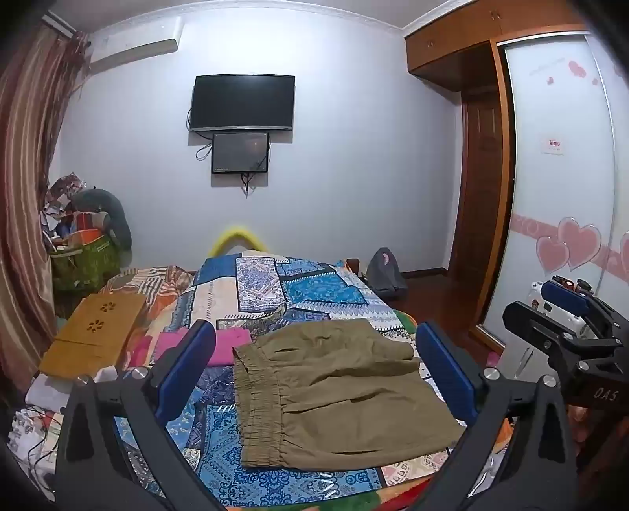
Work out how far the point at (120, 152) is from the camera's viewpoint.
~1.26 metres

What is the distance between the camera and the point at (397, 129)?
~1.84 metres

i need the depth for the point at (225, 240)
~1.71 metres

